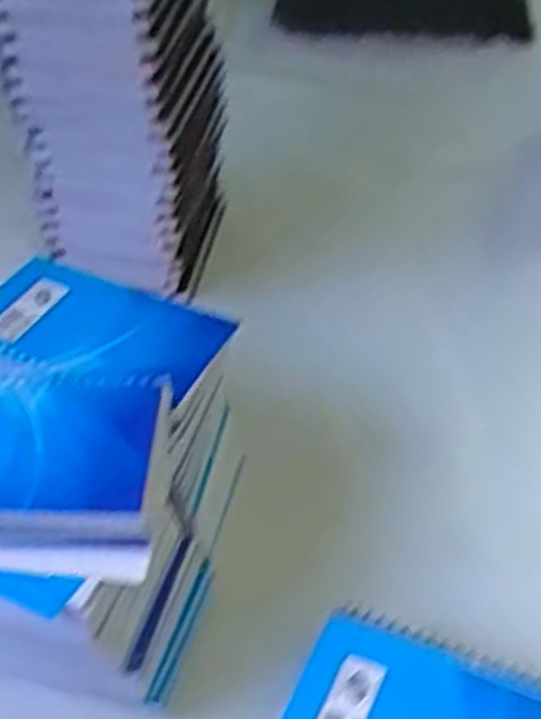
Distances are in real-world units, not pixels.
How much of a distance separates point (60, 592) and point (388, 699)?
0.15 m

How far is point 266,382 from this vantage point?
0.56 meters

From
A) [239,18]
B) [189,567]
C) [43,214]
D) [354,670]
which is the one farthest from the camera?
[239,18]

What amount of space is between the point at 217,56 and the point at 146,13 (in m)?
0.13

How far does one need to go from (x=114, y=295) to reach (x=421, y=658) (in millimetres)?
256

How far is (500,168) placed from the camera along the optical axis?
2.535 feet

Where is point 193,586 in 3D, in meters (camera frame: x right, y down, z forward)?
(-0.039, 0.116, 0.440)

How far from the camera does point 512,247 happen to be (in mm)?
720

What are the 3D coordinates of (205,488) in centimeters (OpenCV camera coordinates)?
(-3.4, 7.0, 46.7)

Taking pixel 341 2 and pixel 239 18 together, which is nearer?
pixel 239 18

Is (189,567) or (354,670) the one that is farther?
(189,567)

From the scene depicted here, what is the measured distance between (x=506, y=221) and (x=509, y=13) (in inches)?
16.05

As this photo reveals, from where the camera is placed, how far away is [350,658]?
1.237 feet

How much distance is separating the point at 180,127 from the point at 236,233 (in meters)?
0.16

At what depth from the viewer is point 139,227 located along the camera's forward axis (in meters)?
0.60

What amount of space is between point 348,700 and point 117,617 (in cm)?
10.6

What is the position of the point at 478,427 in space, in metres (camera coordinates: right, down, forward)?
(0.143, 0.048, 0.602)

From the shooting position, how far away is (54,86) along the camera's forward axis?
566 mm

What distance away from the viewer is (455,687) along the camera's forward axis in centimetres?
36.8

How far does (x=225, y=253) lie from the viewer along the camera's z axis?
0.70 meters

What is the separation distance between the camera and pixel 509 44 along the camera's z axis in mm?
989

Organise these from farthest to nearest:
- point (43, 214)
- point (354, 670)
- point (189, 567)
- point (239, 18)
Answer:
point (239, 18), point (43, 214), point (189, 567), point (354, 670)

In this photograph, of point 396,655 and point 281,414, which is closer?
point 396,655
